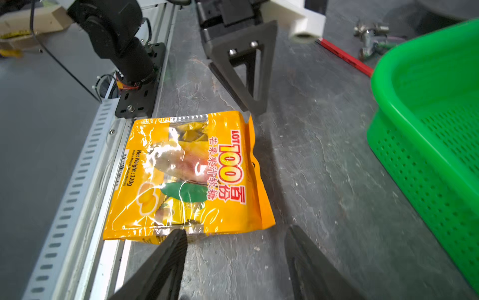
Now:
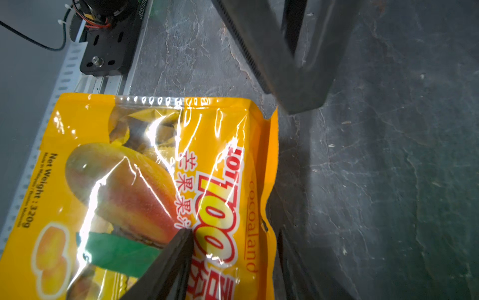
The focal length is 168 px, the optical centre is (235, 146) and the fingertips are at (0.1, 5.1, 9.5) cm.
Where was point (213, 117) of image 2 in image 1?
[223, 120]
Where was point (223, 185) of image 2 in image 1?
[232, 146]
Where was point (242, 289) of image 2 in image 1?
[248, 186]
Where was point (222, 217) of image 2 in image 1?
[234, 159]
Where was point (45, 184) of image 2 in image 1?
[137, 164]
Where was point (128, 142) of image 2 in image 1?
[178, 139]
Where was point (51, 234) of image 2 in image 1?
[145, 186]
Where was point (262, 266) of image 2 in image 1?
[253, 179]
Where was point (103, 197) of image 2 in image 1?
[170, 166]
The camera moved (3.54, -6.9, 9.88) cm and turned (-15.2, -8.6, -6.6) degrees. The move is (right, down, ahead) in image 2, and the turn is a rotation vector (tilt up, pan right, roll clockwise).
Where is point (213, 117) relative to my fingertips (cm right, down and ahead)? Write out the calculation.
Match in image 1: (223, 120)
Lens distortion: small
Corrected for the turn = (223, 120) rotated by (15.2, 8.6, 6.6) degrees = (254, 71)
Disparity in y = 71 - 117 = -46 px
Pixels from centre = 71 - 146 = -75 px
Depth = (focal length · move down - pixels from centre · move ahead) / disparity = (168 · (-6.9) - (-75) · 9.88) / (-46) = (-1159.2 - (-741)) / (-46) = -418.2 / (-46) = 9.1 cm
Right of the camera ≈ -1.2 cm
Down from the camera ≈ -1.4 cm
From the fingertips = (right, down, depth) - fingertips = (-1.2, -1.4, 9.1) - (0.1, 5.1, 9.5) = (-1.3, -6.5, -0.4) cm
If I closed now, would that point be between the fingertips? no
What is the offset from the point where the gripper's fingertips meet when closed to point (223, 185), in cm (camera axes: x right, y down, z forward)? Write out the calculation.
Match in image 1: (232, 146)
Lens distortion: small
Corrected for the turn = (232, 146) rotated by (15.2, 8.6, 6.6) degrees = (260, 101)
Disparity in y = 101 - 185 = -84 px
Pixels from centre = 101 - 146 = -45 px
Depth = (focal length · move down - pixels from centre · move ahead) / disparity = (168 · (-6.9) - (-45) · 9.88) / (-84) = (-1159.2 - (-444.6)) / (-84) = -714.6 / (-84) = 8.5 cm
Right of the camera ≈ -0.6 cm
Down from the camera ≈ 1.8 cm
From the fingertips = (right, down, depth) - fingertips = (-0.6, 1.8, 8.5) - (0.1, 5.1, 9.5) = (-0.7, -3.3, -1.0) cm
If I closed now, would that point be between the fingertips? no
